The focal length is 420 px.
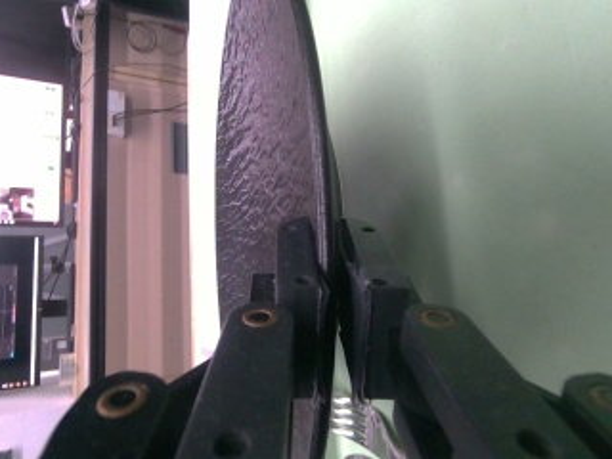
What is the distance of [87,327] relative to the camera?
4.097 feet

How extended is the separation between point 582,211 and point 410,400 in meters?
0.108

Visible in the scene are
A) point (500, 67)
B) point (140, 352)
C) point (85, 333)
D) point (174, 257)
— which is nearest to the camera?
point (500, 67)

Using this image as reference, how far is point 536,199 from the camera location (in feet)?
0.515

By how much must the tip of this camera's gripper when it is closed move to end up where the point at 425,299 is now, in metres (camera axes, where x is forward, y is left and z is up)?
(0.087, -0.053, -0.026)

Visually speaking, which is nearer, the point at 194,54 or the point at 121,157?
the point at 194,54

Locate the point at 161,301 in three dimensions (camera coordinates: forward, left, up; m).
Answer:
(1.530, 0.544, -0.269)

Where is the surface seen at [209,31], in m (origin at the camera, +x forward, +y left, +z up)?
(0.522, 0.124, 0.253)

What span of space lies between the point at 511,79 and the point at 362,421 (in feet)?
0.619

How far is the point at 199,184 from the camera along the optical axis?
551 millimetres

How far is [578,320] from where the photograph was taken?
0.144m

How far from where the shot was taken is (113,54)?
1.547m

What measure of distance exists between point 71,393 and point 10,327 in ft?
1.346

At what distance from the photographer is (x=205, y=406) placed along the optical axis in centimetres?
5.3

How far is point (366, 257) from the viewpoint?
0.089 metres

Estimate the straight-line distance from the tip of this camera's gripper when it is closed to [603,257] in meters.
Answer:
0.095

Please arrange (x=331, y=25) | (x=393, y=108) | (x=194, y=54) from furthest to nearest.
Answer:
(x=194, y=54), (x=331, y=25), (x=393, y=108)

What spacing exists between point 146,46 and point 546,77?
176.3 cm

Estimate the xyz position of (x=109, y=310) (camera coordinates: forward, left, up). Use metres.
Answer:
(1.440, 0.700, -0.290)

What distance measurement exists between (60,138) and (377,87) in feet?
6.169

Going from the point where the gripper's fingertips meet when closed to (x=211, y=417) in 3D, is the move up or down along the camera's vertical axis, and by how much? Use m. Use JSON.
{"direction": "down", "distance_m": 0.016}

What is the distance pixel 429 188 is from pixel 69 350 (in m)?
1.808

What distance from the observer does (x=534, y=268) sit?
0.515 ft

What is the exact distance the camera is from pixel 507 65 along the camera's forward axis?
168 millimetres

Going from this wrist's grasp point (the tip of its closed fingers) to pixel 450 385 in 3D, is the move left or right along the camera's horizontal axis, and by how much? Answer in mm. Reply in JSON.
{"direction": "right", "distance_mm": 16}

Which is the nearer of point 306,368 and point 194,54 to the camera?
point 306,368

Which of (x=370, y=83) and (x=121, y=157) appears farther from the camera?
(x=121, y=157)
